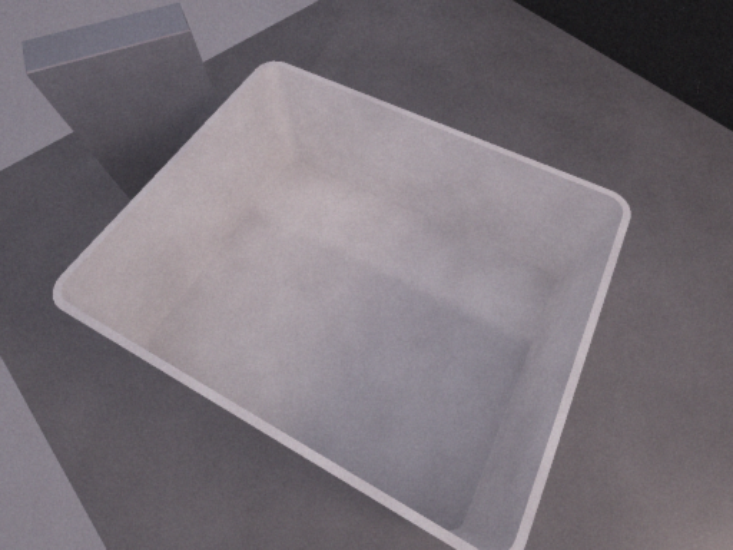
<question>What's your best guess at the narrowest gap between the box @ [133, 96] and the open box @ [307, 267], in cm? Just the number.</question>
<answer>2.5</answer>
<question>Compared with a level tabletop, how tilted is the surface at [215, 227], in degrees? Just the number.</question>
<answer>90</answer>
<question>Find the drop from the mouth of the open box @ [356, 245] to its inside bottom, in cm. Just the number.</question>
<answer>9.6</answer>
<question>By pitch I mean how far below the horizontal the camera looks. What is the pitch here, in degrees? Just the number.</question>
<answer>64</answer>
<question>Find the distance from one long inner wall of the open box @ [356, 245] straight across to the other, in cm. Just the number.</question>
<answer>19.3</answer>
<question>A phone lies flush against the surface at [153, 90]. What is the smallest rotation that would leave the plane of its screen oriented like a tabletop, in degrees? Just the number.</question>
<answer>90</answer>
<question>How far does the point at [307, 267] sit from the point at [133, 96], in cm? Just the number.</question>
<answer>15.9</answer>
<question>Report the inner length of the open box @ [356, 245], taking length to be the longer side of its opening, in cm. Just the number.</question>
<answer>24.0</answer>
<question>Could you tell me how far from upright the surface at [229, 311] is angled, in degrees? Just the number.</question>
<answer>90</answer>
